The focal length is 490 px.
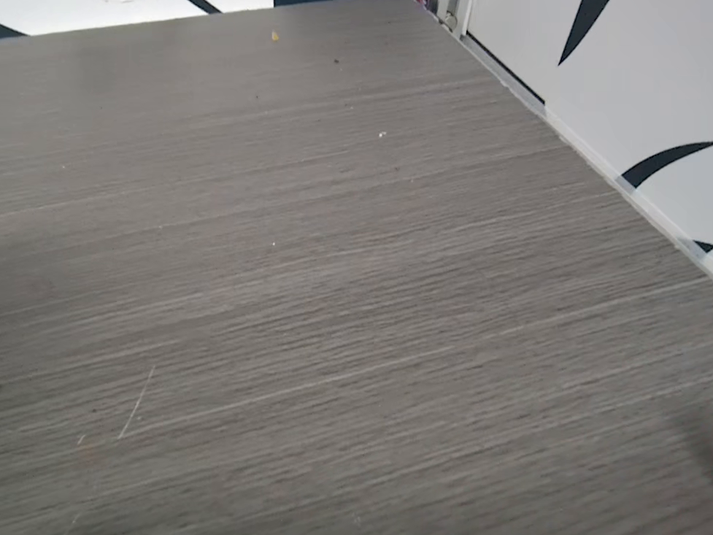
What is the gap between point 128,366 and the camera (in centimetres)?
17.0

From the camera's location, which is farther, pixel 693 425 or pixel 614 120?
pixel 614 120

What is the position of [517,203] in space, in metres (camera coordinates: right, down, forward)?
(0.077, -0.028, 0.257)

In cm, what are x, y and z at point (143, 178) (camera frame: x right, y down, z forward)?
(-11.2, -4.3, 24.9)

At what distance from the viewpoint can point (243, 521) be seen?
13.7cm

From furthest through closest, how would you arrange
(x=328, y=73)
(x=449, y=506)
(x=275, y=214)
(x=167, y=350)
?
1. (x=328, y=73)
2. (x=275, y=214)
3. (x=167, y=350)
4. (x=449, y=506)

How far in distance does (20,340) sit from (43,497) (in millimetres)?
65

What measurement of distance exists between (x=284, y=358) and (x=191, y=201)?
103 millimetres

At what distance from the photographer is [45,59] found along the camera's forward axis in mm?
333

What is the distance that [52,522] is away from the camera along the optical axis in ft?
0.42

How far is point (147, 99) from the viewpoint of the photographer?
11.99 inches

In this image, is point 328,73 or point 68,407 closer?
point 68,407

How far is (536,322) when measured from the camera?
8.00 inches

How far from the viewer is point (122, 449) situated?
0.15 metres

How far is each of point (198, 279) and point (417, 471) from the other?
11.5cm

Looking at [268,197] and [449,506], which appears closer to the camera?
[449,506]

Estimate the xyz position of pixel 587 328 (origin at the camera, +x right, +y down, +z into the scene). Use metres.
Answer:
(0.089, 0.024, 0.204)

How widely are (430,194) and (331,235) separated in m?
0.06

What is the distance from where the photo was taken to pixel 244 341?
0.599ft

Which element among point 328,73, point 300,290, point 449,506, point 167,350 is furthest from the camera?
point 328,73

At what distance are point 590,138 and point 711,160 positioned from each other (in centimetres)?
8.9

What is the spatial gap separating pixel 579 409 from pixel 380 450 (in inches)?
2.86

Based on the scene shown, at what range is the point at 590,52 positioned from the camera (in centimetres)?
36.9
